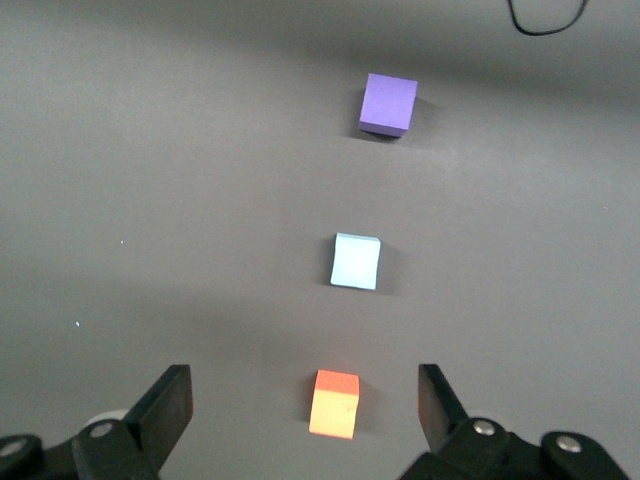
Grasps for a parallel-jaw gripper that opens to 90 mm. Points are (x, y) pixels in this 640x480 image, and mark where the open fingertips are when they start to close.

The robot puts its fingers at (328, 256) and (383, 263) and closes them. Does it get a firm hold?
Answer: Yes

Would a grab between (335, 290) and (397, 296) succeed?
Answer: No

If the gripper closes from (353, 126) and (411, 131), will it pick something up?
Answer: Yes

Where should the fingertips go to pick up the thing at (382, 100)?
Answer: [[355, 102], [417, 113]]

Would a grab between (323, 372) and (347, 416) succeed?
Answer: No

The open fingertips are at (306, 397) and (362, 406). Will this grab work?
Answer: Yes

